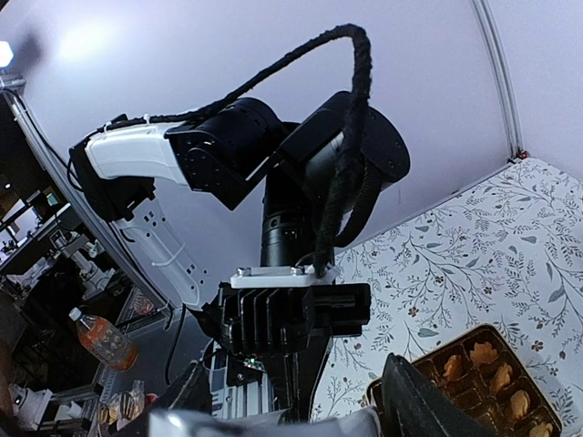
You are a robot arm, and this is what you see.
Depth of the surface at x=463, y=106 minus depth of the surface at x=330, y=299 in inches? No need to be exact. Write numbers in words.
seventeen inches
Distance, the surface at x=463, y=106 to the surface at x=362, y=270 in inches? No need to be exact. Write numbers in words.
seventeen inches
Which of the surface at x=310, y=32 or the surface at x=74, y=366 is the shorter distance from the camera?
the surface at x=310, y=32
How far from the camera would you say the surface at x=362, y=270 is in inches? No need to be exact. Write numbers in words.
twenty-three inches
